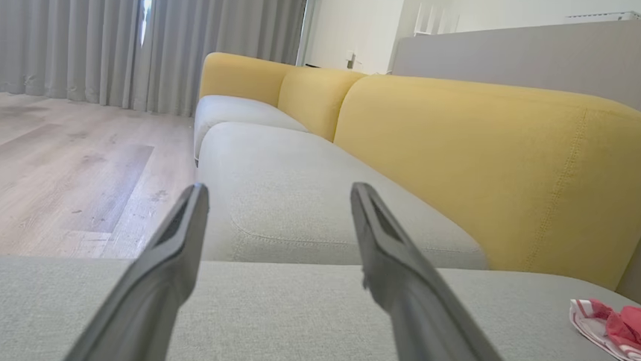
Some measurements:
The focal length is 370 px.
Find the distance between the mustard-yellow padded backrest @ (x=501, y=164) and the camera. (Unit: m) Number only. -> 0.850
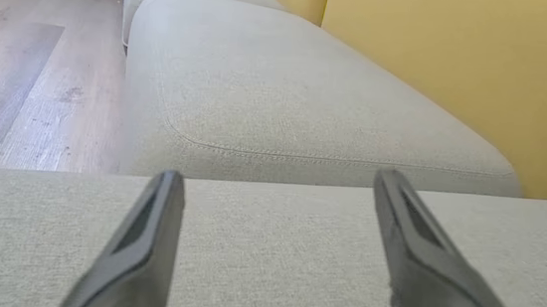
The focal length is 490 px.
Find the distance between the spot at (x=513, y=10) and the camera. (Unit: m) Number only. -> 0.847
